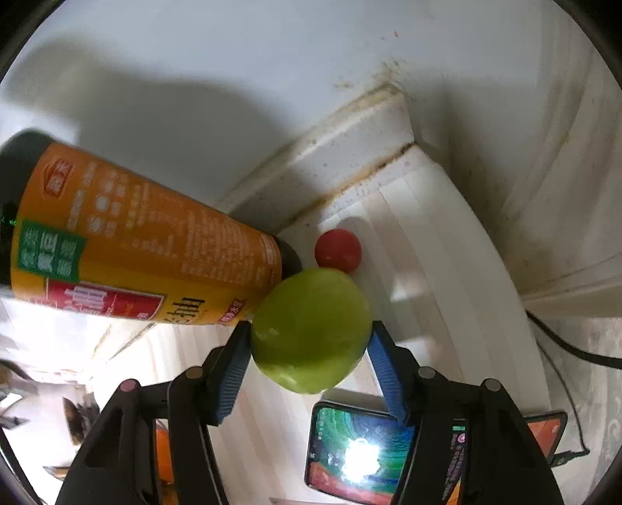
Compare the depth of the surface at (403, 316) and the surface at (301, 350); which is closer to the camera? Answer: surface at (301, 350)
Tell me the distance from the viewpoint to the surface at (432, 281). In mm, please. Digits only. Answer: 142
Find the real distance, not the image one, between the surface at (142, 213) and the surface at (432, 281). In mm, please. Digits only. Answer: 166
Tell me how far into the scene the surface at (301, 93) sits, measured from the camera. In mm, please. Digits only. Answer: 121
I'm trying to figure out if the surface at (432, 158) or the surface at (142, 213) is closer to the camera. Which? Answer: surface at (142, 213)
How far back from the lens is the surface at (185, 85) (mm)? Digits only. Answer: 89
